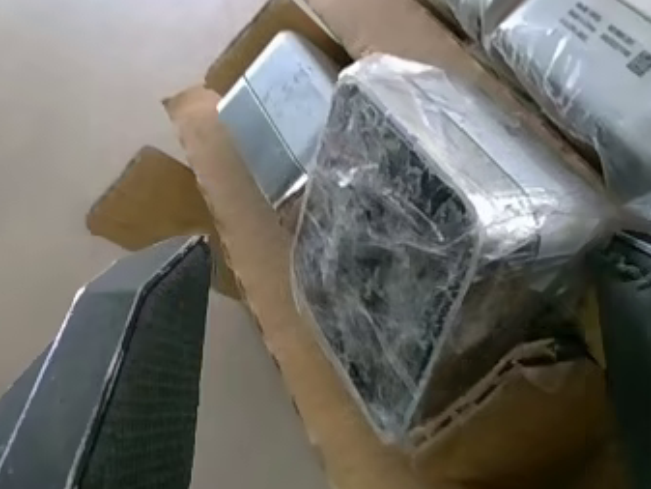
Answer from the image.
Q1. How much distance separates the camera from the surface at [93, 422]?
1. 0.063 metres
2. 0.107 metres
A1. 1

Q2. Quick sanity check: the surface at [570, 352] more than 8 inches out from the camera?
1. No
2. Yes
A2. 1

